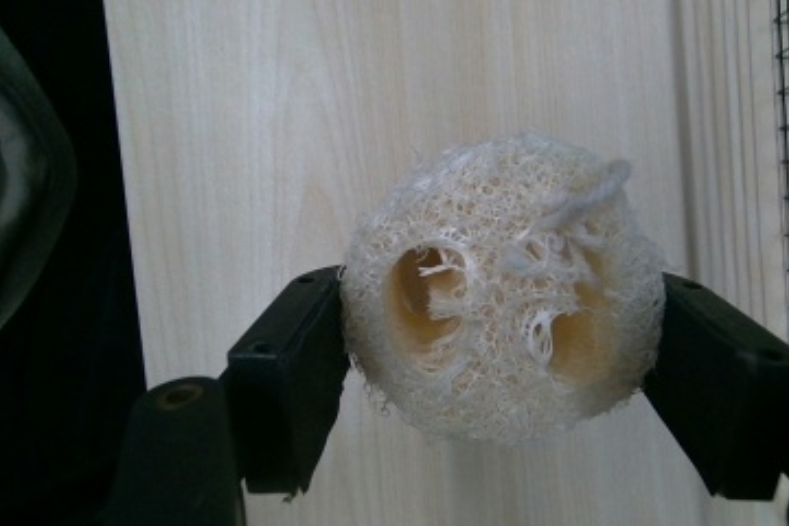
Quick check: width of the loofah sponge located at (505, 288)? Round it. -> Approximately 6 cm
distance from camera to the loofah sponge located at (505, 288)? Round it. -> Approximately 7 cm
